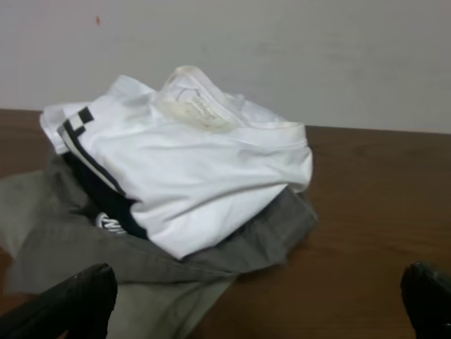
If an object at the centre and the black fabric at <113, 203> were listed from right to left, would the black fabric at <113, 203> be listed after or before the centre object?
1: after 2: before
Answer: 1
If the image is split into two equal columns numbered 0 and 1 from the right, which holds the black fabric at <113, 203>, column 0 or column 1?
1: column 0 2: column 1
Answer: 2
